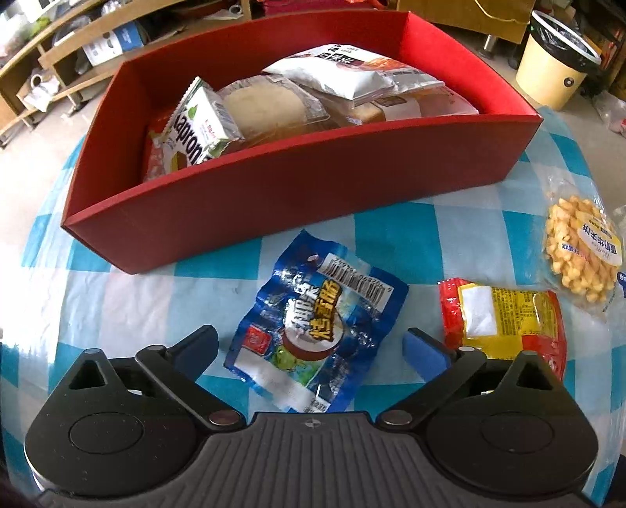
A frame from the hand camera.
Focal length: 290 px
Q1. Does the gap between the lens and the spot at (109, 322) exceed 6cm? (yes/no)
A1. yes

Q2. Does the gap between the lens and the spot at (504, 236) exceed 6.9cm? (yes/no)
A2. yes

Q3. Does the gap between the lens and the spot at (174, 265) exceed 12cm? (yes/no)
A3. yes

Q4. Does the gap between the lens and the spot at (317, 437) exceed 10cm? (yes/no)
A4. no

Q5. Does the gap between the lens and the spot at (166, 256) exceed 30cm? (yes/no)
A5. no

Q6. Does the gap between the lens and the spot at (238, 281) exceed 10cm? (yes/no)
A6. yes

